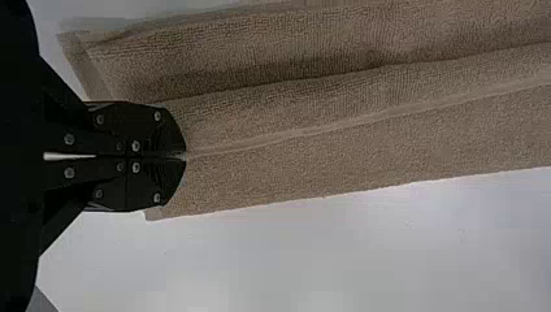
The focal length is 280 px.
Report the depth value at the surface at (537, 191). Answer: The depth of the surface at (537, 191) is 319 mm.
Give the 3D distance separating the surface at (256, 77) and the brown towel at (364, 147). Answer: The Euclidean distance from the surface at (256, 77) to the brown towel at (364, 147) measures 115 mm.
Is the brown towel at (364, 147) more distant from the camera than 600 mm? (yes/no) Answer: No.
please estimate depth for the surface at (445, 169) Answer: From the viewpoint of this photo, the surface at (445, 169) is 277 mm away.
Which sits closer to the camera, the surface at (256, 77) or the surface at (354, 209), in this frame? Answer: For the surface at (256, 77) versus the surface at (354, 209), closer to the camera is the surface at (256, 77).
